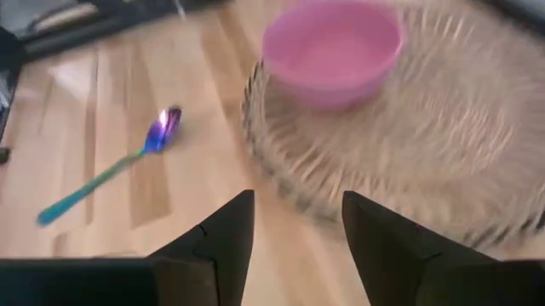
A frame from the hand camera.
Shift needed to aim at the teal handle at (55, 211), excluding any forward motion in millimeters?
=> left 271 mm and down 120 mm
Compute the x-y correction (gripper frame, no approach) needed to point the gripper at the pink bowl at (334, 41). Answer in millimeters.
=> right 66 mm and up 69 mm
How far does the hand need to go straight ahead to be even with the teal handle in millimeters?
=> approx. 183 mm
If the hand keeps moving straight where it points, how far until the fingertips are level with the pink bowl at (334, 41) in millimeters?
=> approx. 294 mm
